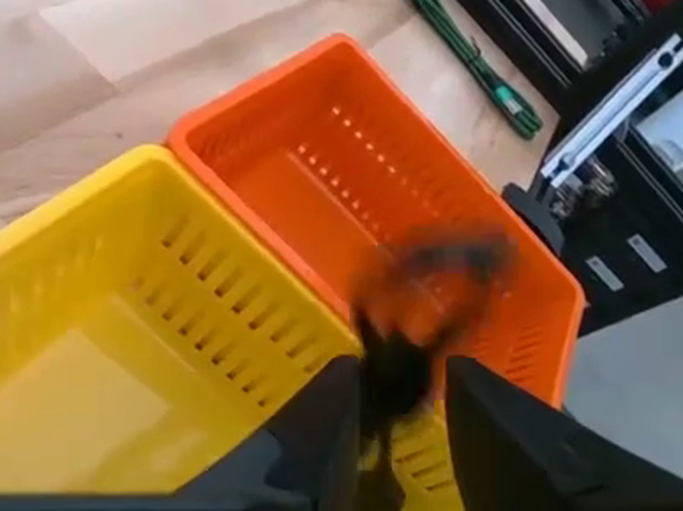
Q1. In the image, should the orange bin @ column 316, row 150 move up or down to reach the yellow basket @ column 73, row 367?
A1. down

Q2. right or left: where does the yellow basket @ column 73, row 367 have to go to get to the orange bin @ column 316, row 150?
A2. right

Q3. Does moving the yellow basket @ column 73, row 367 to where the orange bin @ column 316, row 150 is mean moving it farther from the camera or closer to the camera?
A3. farther

